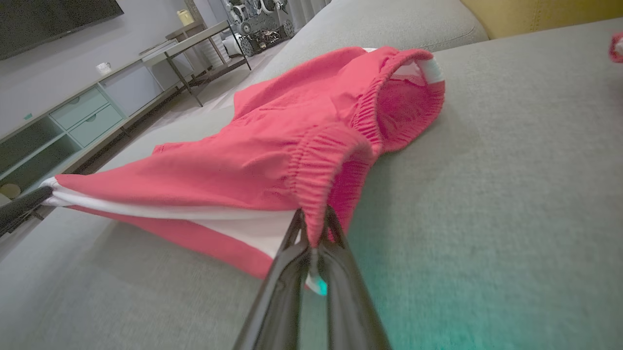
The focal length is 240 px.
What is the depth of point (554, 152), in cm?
13.0
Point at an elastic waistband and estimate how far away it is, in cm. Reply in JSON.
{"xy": [316, 160], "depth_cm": 10.1}
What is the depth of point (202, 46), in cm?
287.7
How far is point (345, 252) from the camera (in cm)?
7.7
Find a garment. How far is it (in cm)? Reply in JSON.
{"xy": [234, 166], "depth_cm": 13.9}
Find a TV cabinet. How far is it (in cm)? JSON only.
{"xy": [72, 116], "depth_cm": 168.7}
